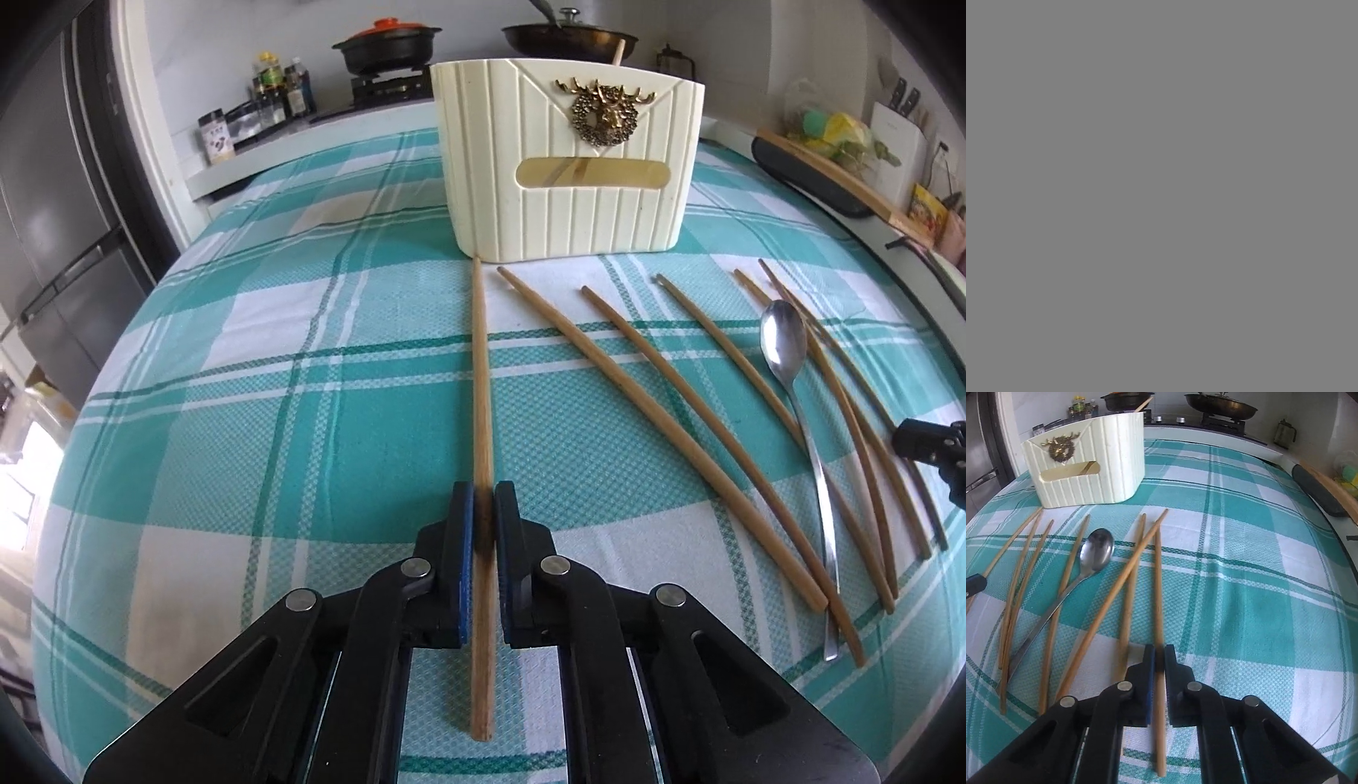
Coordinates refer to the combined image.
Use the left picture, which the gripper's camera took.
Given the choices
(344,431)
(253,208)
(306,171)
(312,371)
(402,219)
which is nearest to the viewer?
(344,431)

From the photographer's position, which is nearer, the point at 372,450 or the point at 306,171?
the point at 372,450

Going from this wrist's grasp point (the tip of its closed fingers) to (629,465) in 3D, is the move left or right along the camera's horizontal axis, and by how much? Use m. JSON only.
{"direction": "right", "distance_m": 0.056}

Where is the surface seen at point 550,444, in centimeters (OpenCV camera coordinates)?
(2.7, 1.7, 14.0)

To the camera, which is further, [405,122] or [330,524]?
[405,122]

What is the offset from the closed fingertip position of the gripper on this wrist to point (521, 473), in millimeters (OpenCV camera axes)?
(15, -8, 3)

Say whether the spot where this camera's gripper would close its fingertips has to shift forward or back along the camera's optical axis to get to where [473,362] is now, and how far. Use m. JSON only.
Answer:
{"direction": "forward", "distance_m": 0.038}

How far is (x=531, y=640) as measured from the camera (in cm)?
6.3

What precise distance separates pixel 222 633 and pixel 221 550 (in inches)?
1.39

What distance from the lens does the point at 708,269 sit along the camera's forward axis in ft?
0.69

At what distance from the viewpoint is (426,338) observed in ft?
0.59

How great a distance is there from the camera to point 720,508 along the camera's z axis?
11.4 centimetres

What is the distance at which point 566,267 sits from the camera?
0.21 metres

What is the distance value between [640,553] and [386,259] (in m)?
0.22

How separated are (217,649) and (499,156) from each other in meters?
0.26

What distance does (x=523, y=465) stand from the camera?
13.5cm

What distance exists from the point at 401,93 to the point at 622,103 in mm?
714

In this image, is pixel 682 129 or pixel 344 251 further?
pixel 344 251

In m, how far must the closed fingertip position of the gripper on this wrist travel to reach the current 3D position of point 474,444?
0.02

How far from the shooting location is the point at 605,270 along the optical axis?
209 millimetres

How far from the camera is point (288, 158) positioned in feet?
1.57

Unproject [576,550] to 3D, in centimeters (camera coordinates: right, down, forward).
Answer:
(3.2, 5.0, 11.3)

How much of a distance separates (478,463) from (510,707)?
8.6 cm

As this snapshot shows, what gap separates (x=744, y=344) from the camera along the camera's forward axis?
0.545ft

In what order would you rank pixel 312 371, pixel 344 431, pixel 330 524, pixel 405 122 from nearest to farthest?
1. pixel 330 524
2. pixel 344 431
3. pixel 312 371
4. pixel 405 122

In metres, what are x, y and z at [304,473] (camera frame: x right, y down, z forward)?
(-0.071, 0.030, 0.137)

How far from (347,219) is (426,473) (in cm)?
25.8
